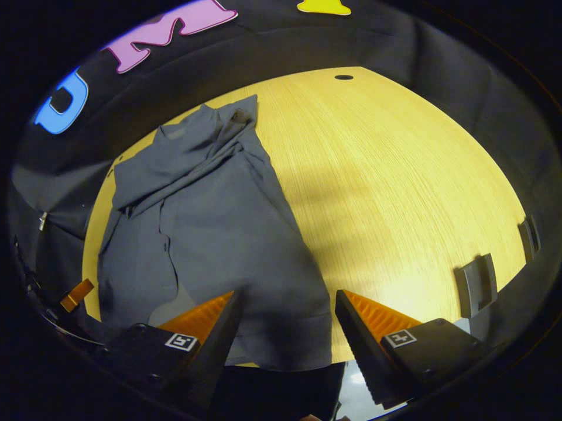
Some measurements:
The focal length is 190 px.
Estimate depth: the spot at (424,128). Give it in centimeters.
22.8
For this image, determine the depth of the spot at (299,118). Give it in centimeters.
31.2
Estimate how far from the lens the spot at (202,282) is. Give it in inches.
7.8
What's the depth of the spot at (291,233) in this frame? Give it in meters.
0.193
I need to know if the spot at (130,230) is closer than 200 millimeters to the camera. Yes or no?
no
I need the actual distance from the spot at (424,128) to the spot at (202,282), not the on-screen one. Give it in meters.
0.440
